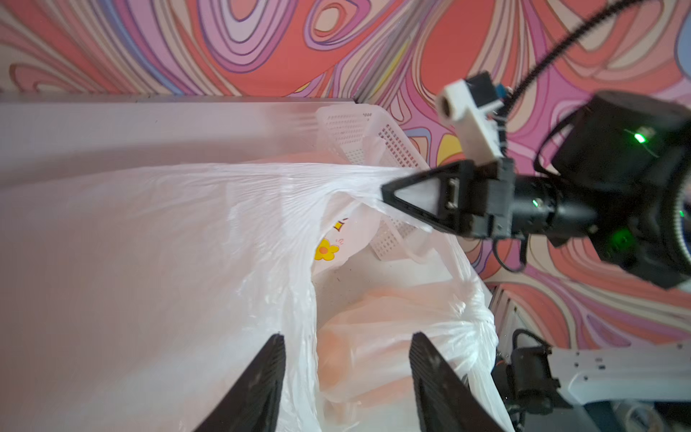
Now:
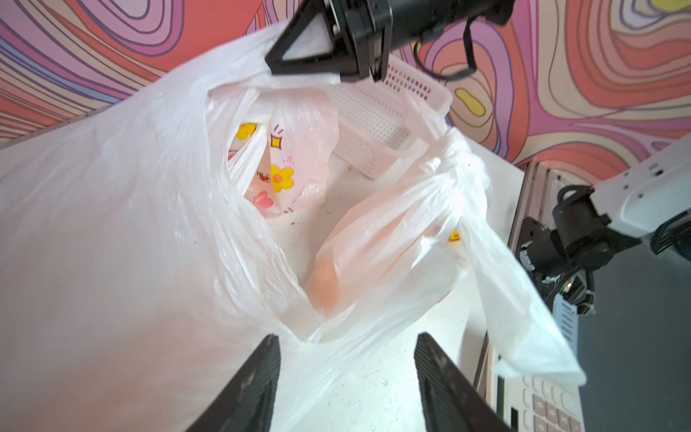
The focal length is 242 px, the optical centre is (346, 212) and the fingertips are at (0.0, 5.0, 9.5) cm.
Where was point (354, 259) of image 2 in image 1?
[370, 356]
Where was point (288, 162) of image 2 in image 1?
[339, 242]
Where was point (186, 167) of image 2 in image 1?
[297, 263]
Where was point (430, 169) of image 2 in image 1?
[458, 311]
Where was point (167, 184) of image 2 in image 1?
[278, 273]
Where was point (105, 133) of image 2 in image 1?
[234, 194]
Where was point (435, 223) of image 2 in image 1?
[454, 361]
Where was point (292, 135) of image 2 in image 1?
[352, 225]
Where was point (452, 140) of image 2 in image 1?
[476, 290]
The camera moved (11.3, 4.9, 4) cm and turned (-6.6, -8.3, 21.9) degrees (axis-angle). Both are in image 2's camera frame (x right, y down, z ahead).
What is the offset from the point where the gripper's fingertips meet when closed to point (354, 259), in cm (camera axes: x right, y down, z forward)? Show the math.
Match in image 1: (370, 356)
Lens distortion: small
Without the rotation = (370, 356) rotated by (6.6, 8.3, -21.9) degrees = (450, 301)
Parallax in x = 450 - 354 = 96 px
Pixels from centre = 450 - 346 = 104 px
Depth = (focal length * move right - pixels from centre * move ahead) / parallax = (242 * 11.3 - 104 * 4) / 96 = (2734.6 - 416) / 96 = 2318.6 / 96 = 24.2 cm
Right of the camera ≈ 0.8 cm
Down from the camera ≈ 4.4 cm
From the fingertips = (right, down, depth) - fingertips = (0.8, 4.4, 24.2) - (0.0, 5.0, 9.5) = (0.8, -0.6, 14.7) cm
Between the fingers? no
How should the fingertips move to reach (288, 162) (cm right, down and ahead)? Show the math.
Match in image 1: (339, 242)
Lens distortion: small
Without the rotation = (339, 242) rotated by (6.6, 8.3, -21.9) degrees = (380, 209)
Parallax in x = 380 - 288 = 92 px
Pixels from centre = 380 - 346 = 34 px
Depth = (focal length * move right - pixels from centre * move ahead) / parallax = (242 * 11.3 - 34 * 4) / 92 = (2734.6 - 136) / 92 = 2598.6 / 92 = 28.2 cm
Right of the camera ≈ -6.8 cm
Down from the camera ≈ -5.5 cm
From the fingertips = (right, down, depth) - fingertips = (-6.8, -5.5, 28.2) - (0.0, 5.0, 9.5) = (-6.8, -10.5, 18.7) cm
Between the fingers? no
